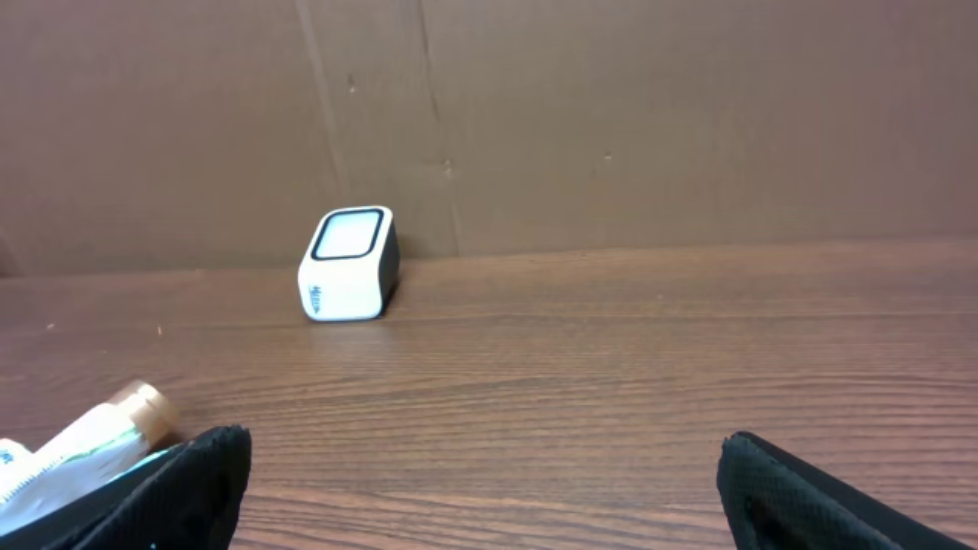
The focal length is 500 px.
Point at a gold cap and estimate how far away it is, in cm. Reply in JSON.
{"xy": [141, 402], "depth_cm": 35.2}
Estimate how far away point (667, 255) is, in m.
0.59
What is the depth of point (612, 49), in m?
0.53
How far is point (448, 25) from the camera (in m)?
0.55
